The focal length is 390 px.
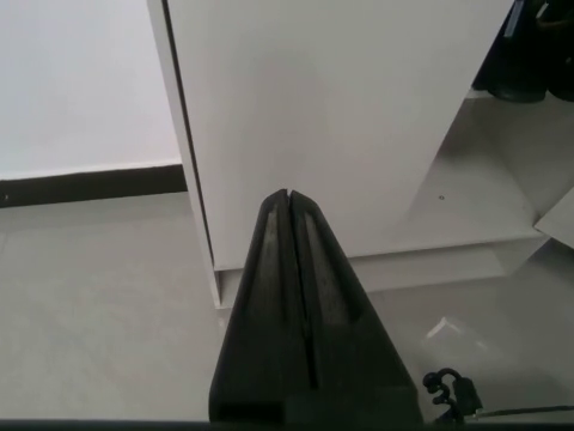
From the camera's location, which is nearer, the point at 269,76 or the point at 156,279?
the point at 269,76

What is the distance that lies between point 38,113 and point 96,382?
1.133ft

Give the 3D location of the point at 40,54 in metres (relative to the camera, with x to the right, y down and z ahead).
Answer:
(-0.285, -0.186, 0.430)

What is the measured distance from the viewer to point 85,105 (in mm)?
486

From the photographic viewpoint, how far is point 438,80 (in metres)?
0.300

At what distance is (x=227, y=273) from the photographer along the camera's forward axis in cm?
52.1

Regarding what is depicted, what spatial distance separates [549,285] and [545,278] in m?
0.011

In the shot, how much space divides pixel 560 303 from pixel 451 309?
0.505 feet

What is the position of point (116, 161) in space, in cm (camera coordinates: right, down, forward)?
(-25.0, -8.0, 55.7)

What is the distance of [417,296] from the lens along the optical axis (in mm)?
552

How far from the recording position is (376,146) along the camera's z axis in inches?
13.44

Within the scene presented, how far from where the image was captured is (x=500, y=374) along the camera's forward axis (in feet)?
1.634

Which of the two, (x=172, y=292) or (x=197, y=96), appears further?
(x=172, y=292)

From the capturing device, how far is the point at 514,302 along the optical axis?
558 millimetres

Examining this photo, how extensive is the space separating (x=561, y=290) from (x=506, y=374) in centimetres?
16.5

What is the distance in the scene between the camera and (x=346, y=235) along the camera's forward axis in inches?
17.22

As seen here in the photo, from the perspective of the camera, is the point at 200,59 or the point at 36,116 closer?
the point at 200,59

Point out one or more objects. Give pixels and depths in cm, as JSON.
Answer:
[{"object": "slippers", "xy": [557, 54], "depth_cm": 32.8}]
